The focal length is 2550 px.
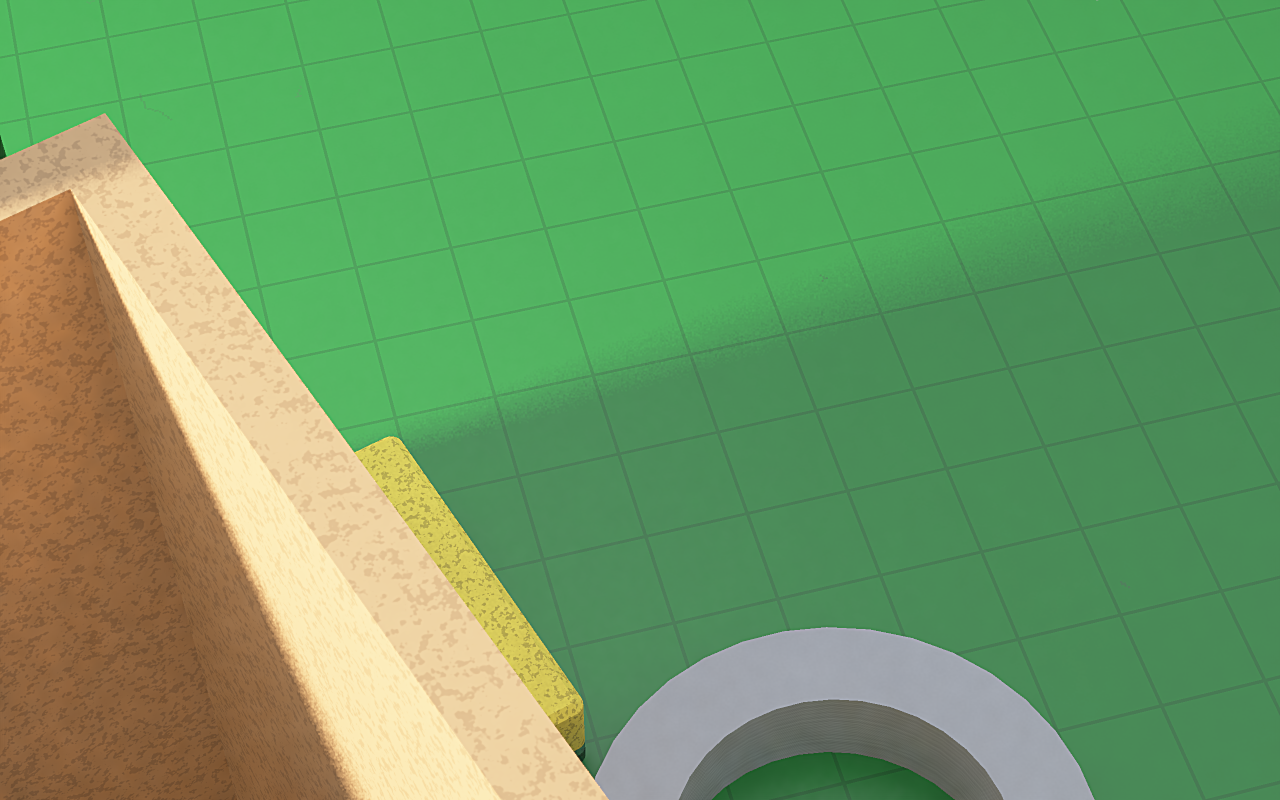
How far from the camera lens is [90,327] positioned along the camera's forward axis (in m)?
0.437

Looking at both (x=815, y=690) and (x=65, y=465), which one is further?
(x=815, y=690)

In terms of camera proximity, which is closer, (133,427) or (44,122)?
(133,427)

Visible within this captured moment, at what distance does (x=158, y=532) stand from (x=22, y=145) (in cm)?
26.2

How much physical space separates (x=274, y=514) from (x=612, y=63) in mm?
368

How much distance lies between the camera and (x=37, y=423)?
17.58 inches

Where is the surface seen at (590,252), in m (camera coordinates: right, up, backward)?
(-0.013, 0.040, -0.692)

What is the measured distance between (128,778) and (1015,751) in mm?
195

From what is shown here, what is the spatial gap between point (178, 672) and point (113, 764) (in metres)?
0.027

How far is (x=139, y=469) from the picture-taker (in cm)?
47.2

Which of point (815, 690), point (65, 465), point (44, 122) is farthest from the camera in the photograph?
point (44, 122)

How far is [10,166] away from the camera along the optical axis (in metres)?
0.415

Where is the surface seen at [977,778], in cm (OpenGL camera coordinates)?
(7.6, -8.5, -57.4)

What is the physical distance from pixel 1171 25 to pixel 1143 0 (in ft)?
0.041

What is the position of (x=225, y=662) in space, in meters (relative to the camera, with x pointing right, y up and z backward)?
(-0.081, -0.051, -0.497)

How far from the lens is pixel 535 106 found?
28.56 inches

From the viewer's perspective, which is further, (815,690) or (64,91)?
(64,91)

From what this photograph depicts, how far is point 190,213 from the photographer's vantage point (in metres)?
0.702

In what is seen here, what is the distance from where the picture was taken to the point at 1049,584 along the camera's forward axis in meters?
0.626

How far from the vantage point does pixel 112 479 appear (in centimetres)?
46.9

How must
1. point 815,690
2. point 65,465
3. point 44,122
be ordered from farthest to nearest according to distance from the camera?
point 44,122
point 815,690
point 65,465

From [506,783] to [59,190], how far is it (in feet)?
0.432

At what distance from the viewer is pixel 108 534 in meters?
0.480
